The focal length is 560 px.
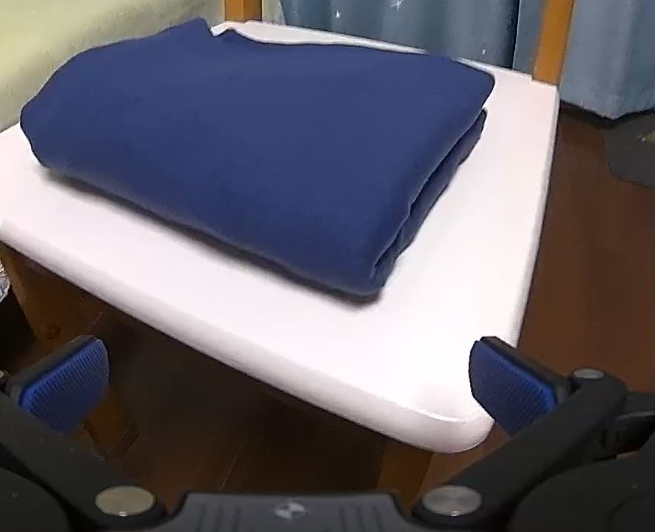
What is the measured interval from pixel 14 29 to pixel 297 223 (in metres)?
0.585

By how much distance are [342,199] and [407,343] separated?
69mm

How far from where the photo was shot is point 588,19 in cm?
111.5

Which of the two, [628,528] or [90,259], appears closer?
[628,528]

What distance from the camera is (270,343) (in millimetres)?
241

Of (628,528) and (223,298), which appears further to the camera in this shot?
(223,298)

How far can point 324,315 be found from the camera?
25.4cm

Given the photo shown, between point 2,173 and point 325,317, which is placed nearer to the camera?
point 325,317

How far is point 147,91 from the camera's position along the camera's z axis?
0.289 meters

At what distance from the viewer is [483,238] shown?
0.973 feet

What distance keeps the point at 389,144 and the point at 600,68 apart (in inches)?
46.61

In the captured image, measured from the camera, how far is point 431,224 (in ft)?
0.998

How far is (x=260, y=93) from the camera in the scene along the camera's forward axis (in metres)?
0.294

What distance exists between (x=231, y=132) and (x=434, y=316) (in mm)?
132

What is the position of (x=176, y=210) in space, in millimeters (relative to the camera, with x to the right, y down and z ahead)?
(-76, -28, 274)

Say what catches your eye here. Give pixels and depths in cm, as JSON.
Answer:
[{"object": "garment", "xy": [257, 143], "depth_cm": 26.3}]

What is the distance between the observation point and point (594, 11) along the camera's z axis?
3.608 ft

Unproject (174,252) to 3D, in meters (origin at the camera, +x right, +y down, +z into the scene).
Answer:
(-0.080, -0.007, 0.285)
